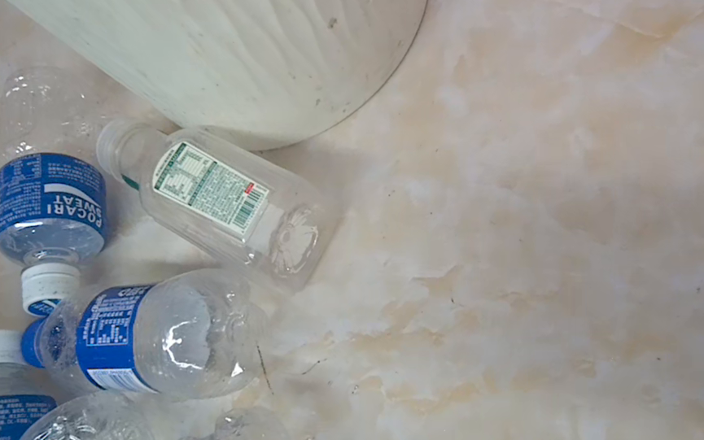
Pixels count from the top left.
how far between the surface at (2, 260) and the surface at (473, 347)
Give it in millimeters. 355 millimeters.
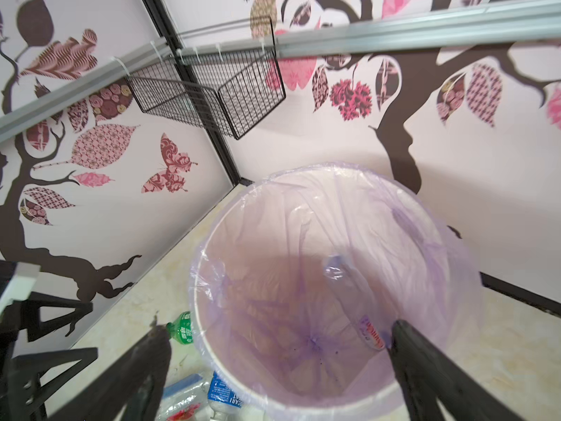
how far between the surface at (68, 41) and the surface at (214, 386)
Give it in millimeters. 695 millimeters.
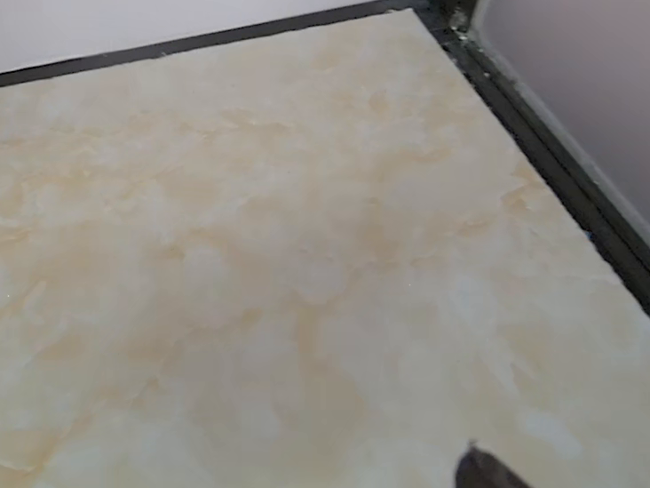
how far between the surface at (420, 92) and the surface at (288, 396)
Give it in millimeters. 232 millimeters.
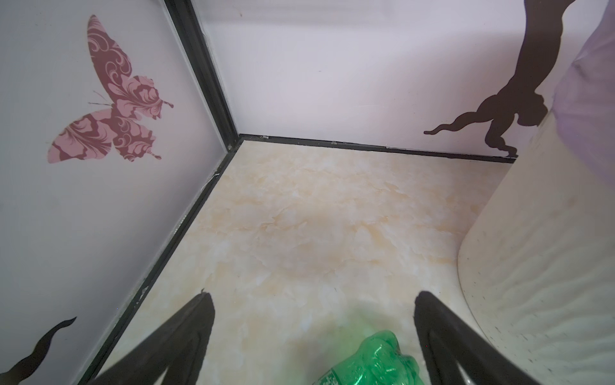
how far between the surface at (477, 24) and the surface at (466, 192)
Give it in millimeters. 249 millimeters.
